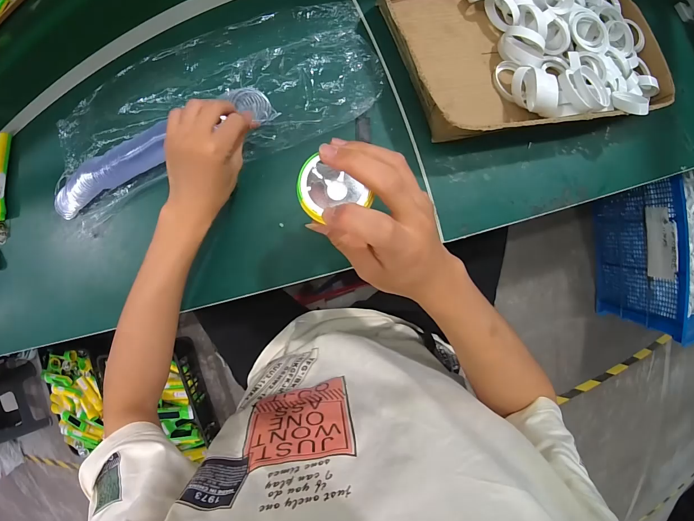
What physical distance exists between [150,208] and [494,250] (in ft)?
1.76

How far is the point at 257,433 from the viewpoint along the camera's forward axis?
28.4 centimetres

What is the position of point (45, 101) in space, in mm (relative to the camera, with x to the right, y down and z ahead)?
(-498, -279, 371)

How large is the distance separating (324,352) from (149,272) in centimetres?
23.3

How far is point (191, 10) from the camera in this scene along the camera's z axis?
35.7 centimetres

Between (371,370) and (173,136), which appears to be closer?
(173,136)

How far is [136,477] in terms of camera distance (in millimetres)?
209

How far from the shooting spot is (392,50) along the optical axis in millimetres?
361

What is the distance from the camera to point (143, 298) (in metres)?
0.30

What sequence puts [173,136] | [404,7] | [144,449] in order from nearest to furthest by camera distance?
[144,449] < [173,136] < [404,7]

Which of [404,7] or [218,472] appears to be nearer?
[218,472]

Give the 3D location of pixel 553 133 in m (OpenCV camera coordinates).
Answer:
(0.270, -0.160, 0.367)

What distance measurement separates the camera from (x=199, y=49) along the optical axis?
366 mm

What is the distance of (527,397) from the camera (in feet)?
1.07

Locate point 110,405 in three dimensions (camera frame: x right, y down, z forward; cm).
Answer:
(-24.6, 15.7, 28.2)

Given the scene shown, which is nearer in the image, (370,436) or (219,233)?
(370,436)

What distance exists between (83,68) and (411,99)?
50.6 cm

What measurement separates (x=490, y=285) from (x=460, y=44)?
0.39m

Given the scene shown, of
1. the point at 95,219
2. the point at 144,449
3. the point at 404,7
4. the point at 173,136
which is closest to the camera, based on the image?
the point at 144,449

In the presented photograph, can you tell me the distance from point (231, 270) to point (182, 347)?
91.3 cm

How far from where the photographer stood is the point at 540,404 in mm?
311

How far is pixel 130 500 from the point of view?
0.19 m

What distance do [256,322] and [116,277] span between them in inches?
9.36
